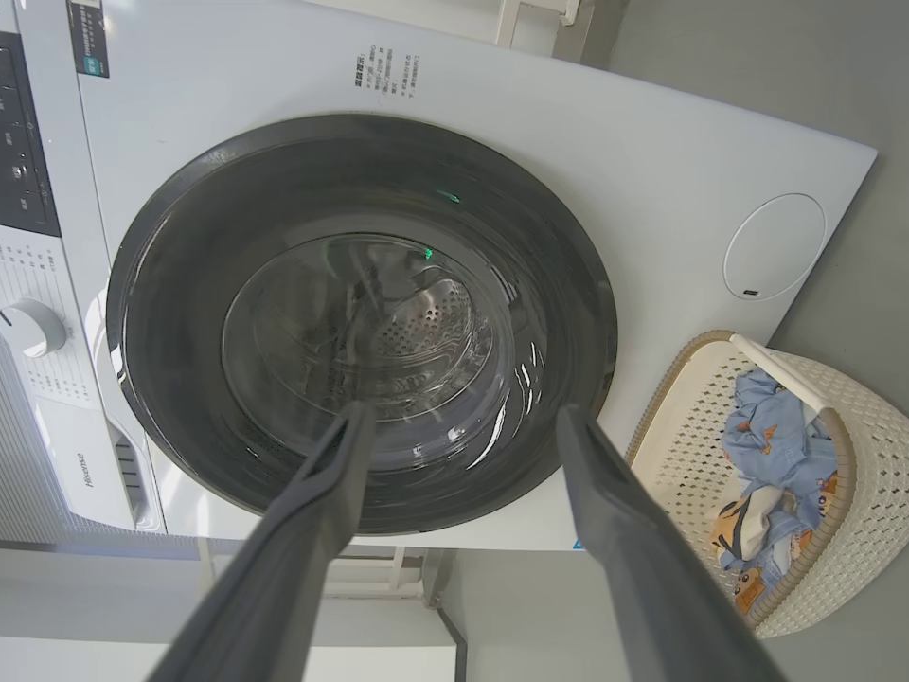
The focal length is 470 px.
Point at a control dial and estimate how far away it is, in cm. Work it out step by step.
Position in the image: (32, 327)
Edge pixels: (16, 299), (46, 354)
Size in the image = √((46 − 16)² + (354 − 299)²) = 63 px
Real size ≈ 5.4 cm
Depth = focal length × real size ÷ size in the image = 470 × 5.4 ÷ 63 = 40.3 cm
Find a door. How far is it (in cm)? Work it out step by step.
Position in the image: (168, 284)
Edge pixels: (113, 273), (612, 371)
Size in the image = √((612 − 113)² + (371 − 273)²) = 509 px
Real size ≈ 43.8 cm
Depth = focal length × real size ÷ size in the image = 470 × 43.8 ÷ 509 = 40.4 cm
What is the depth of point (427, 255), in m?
0.43
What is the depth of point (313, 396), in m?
0.54
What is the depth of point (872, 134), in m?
0.43
